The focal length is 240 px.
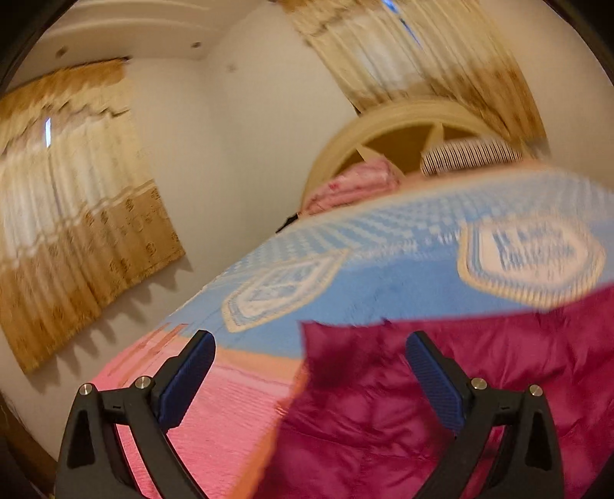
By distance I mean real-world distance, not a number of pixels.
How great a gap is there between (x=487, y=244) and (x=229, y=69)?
7.822 ft

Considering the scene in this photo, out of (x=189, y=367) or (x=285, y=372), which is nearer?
(x=189, y=367)

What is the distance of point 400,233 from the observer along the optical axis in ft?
1.829

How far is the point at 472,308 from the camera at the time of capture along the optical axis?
9.57 inches

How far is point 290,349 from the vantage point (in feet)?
1.044

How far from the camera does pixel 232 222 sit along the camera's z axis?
1.880 meters

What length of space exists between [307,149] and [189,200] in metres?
0.973

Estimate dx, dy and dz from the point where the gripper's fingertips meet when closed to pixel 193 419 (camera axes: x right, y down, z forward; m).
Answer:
(-0.149, 0.164, 0.102)

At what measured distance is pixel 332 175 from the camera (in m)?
1.662

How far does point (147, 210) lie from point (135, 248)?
26.0 cm

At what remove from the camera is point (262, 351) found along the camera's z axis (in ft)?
1.105

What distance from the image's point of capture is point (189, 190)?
155.3 centimetres

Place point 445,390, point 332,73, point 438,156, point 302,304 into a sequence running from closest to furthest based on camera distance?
point 445,390 < point 302,304 < point 438,156 < point 332,73

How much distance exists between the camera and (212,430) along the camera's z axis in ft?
0.698

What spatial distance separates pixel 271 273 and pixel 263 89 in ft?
5.760

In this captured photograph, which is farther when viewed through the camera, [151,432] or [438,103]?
[438,103]

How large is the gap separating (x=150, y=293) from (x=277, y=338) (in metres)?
1.325

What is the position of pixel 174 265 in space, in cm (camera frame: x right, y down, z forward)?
(-91.1, -0.2, 143.1)

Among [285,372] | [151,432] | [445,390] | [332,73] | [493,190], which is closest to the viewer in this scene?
[151,432]

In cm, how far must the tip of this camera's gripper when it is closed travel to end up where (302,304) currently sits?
29.8

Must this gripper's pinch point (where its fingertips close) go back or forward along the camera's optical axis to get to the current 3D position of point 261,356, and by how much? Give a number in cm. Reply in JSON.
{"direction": "forward", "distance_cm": 19.5}

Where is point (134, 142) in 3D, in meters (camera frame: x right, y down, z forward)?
(-1.176, -0.831, 1.118)

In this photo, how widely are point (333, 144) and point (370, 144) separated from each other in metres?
0.270

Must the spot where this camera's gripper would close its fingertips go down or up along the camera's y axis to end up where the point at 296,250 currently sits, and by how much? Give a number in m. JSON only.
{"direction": "up", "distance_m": 0.083}

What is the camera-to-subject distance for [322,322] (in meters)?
0.350

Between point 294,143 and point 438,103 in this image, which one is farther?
point 294,143

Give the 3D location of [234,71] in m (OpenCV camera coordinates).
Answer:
(-0.672, -1.753, 1.544)
